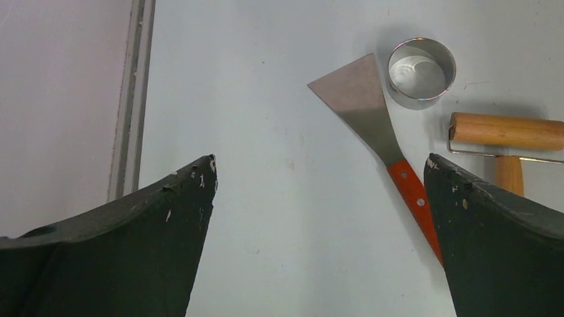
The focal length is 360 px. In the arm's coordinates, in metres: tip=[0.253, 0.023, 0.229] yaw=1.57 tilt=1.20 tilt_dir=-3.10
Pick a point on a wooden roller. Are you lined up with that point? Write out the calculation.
Wooden roller: pixel (508, 133)
Going straight down, the gripper lands at: (346, 208)
Error right in the picture: about 0.160 m
Error up in the picture: about 0.067 m
Picture right, in the arm's axes = (cos(yaw), sin(yaw)) = (cos(1.57), sin(1.57)) = (0.001, 1.000)
Picture up, in the arm's axes = (-sin(yaw), cos(yaw)) = (-1.000, 0.001)
Move = error right * picture right + error up * picture up = 0.160 * (0.001, 1.000) + 0.067 * (-1.000, 0.001) = (-0.067, 0.160) m
Target = tip + move = (0.253, 0.023) + (-0.067, 0.160) = (0.186, 0.183) m
Distance to move = sqrt((-0.067)^2 + 0.160^2) = 0.173 m
Lined up (within 0.02 m)? 0.173 >= 0.02, so no
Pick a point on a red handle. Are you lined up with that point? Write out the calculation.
Red handle: pixel (411, 190)
Going straight down, the gripper lands at: (346, 208)
Error right in the picture: about 0.065 m
Error up in the picture: about 0.016 m
Picture right, in the arm's axes = (cos(yaw), sin(yaw)) = (cos(1.57), sin(1.57)) = (0.001, 1.000)
Picture up, in the arm's axes = (-sin(yaw), cos(yaw)) = (-1.000, 0.001)
Move = error right * picture right + error up * picture up = 0.065 * (0.001, 1.000) + 0.016 * (-1.000, 0.001) = (-0.016, 0.065) m
Target = tip + move = (0.253, 0.023) + (-0.016, 0.065) = (0.237, 0.088) m
Distance to move = sqrt((-0.016)^2 + 0.065^2) = 0.067 m
Lined up (within 0.02 m)? 0.067 >= 0.02, so no
